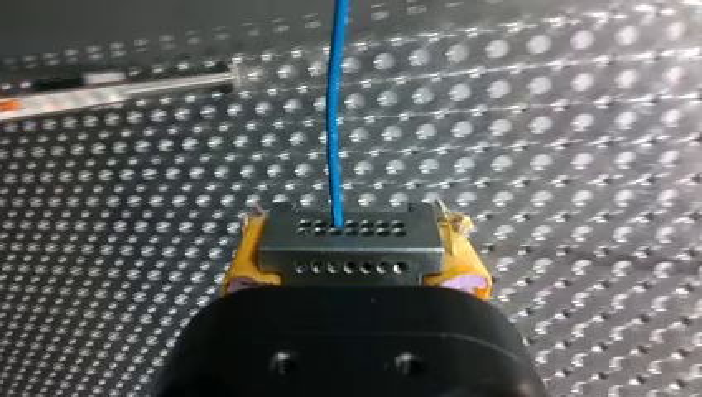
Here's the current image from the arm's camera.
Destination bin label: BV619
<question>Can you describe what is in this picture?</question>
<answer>A dark gripper reaches in from the bottom, with a grey metal piece full of small holes between two yellow-orange pads. A thin blue wire runs from that piece up to the top edge. Behind it is a shiny metallic surface covered in bumps, with a screwdriver-like tool at the upper left.</answer>
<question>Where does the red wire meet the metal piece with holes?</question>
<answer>The wire is blue; it meets the top of the piece.</answer>
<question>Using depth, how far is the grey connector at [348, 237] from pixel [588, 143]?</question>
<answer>20.4 centimeters</answer>
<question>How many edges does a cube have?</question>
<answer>A cube has twelve edges.</answer>
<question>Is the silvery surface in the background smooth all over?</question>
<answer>No, it is covered in a pattern of raised bumps.</answer>
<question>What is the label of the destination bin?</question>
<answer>BV619</answer>
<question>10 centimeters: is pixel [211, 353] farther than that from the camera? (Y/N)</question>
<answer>N</answer>
